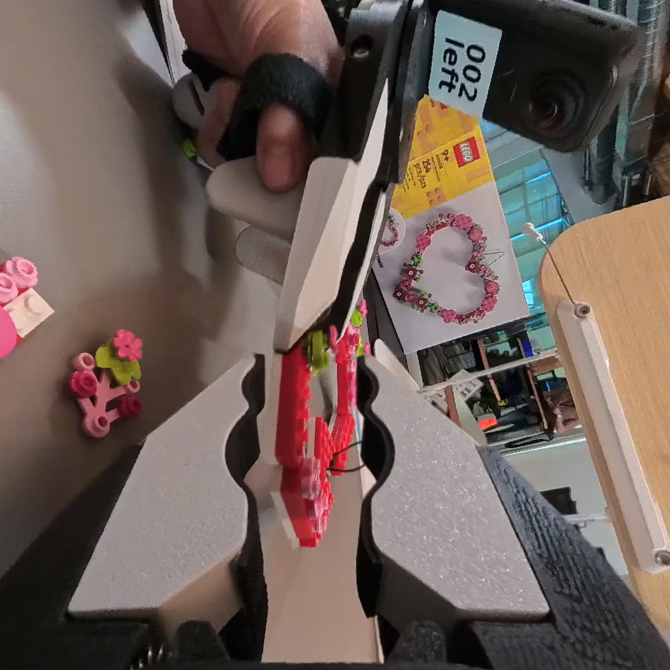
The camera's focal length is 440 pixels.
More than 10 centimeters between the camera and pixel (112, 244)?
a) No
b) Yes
b) Yes
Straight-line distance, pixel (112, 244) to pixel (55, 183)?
2.3 centimeters
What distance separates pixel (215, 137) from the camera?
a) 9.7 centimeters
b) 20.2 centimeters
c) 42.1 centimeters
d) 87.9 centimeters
b) 20.2 centimeters
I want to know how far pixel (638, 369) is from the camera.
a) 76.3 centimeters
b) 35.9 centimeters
b) 35.9 centimeters
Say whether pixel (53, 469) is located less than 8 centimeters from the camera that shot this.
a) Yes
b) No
b) No
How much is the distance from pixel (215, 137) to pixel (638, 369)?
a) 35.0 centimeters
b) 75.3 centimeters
a) 35.0 centimeters
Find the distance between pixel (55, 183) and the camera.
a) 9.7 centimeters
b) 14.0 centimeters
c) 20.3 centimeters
b) 14.0 centimeters
